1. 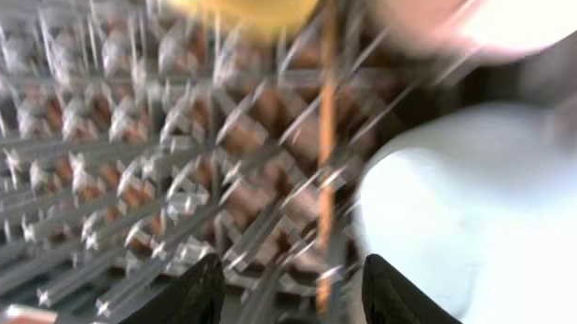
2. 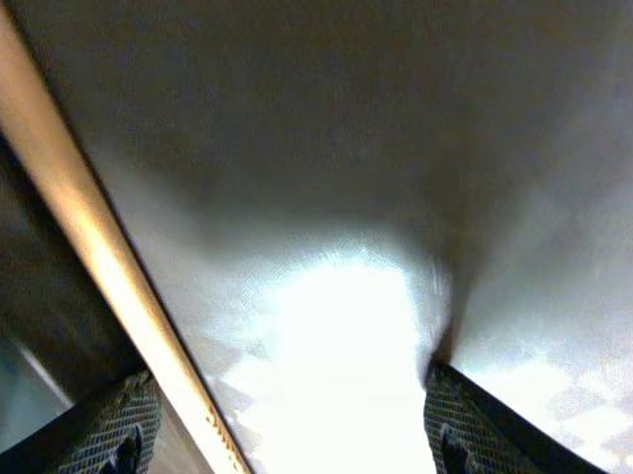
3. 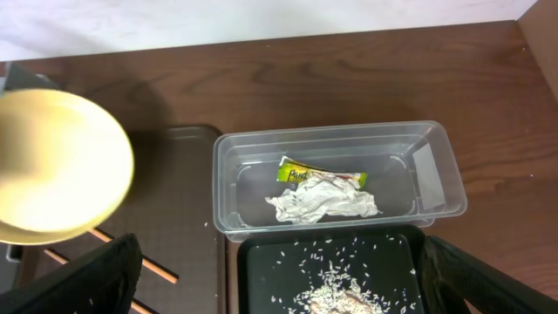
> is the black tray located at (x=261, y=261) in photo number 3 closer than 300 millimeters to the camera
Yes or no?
No.
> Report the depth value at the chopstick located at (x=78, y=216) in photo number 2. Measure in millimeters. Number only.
70
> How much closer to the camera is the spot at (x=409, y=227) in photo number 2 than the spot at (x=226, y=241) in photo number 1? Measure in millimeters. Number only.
198
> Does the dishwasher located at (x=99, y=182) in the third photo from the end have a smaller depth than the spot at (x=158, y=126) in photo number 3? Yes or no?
Yes.
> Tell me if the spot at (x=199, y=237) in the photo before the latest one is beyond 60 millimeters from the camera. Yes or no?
Yes.
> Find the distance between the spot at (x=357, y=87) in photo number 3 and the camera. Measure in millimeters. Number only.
535
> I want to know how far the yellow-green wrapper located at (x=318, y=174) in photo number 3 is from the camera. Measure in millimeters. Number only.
443
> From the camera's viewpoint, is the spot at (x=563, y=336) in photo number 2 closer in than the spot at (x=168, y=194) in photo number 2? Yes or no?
No.
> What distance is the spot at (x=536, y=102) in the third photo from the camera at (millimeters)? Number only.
522
